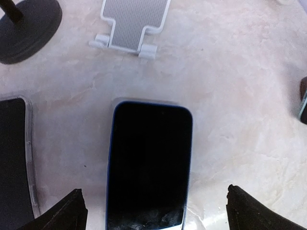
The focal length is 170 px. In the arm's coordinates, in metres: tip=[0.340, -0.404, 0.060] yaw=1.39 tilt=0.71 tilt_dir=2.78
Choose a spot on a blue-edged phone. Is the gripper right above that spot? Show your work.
Blue-edged phone: pixel (149, 167)
Where the gripper would land: (148, 186)
Error right in the picture ≈ 0.001 m
Error up in the picture ≈ 0.016 m
Picture right, in the arm's axes = (cos(yaw), sin(yaw)) = (cos(1.39), sin(1.39)) = (0.180, 0.984)
Picture up, in the arm's axes = (-sin(yaw), cos(yaw)) = (-0.984, 0.180)
Move = error right × picture right + error up × picture up = 0.001 × (0.180, 0.984) + 0.016 × (-0.984, 0.180) = (-0.016, 0.004) m
Goal = tip + move = (0.340, -0.404) + (-0.016, 0.004) = (0.324, -0.400) m
Length of the move = √((-0.016)² + 0.004²) = 0.016 m
Lined up (within 0.02 m)? 0.016 < 0.02, so yes
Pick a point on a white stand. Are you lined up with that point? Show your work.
White stand: pixel (135, 24)
Where the gripper would land: (148, 186)
Error right in the picture ≈ -0.013 m
Error up in the picture ≈ 0.149 m
Picture right, in the arm's axes = (cos(yaw), sin(yaw)) = (cos(1.39), sin(1.39)) = (0.180, 0.984)
Picture up, in the arm's axes = (-sin(yaw), cos(yaw)) = (-0.984, 0.180)
Move = error right × picture right + error up × picture up = -0.013 × (0.180, 0.984) + 0.149 × (-0.984, 0.180) = (-0.149, 0.014) m
Goal = tip + move = (0.340, -0.404) + (-0.149, 0.014) = (0.191, -0.390) m
Length of the move = √((-0.149)² + 0.014²) = 0.150 m
Lined up (within 0.02 m)? 0.150 ≥ 0.02, so no
